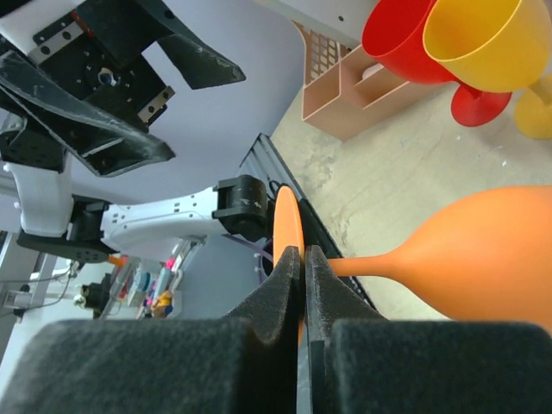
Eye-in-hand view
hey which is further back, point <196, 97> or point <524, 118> point <196, 97>
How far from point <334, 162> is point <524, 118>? 301 mm
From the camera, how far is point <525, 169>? 364 mm
